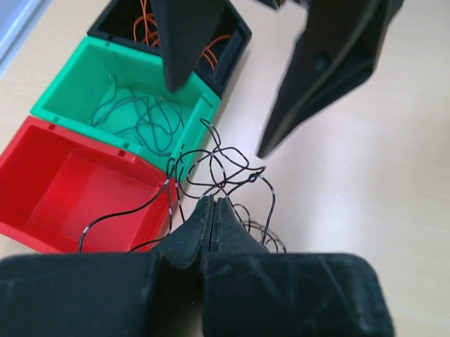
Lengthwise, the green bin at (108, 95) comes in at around 18 cm.
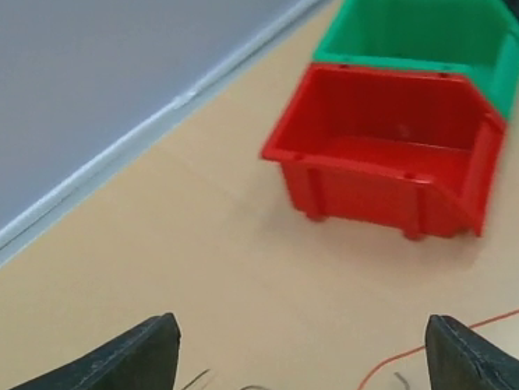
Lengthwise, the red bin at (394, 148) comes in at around 18 cm.
